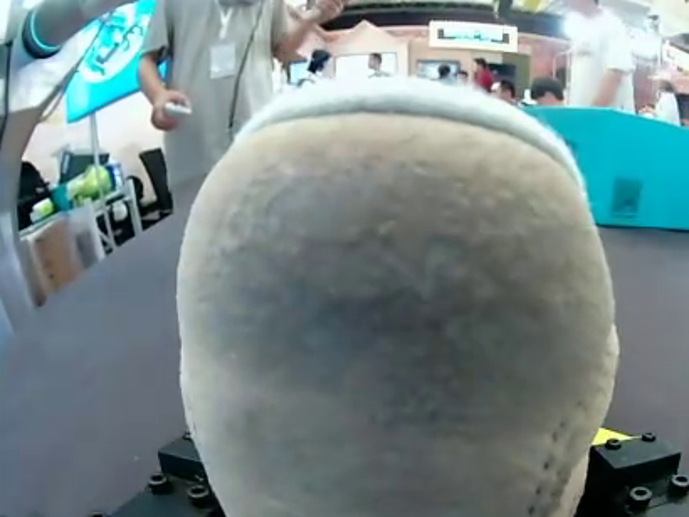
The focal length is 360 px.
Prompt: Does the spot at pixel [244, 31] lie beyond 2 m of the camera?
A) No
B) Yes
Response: A

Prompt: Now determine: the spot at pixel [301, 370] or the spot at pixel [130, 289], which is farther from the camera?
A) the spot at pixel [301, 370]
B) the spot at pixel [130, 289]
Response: B

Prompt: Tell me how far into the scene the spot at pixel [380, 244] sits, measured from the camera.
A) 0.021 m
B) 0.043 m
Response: B

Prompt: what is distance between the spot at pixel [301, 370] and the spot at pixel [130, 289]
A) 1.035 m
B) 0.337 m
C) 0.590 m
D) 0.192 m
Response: B

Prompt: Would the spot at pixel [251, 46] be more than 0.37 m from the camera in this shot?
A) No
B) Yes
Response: B

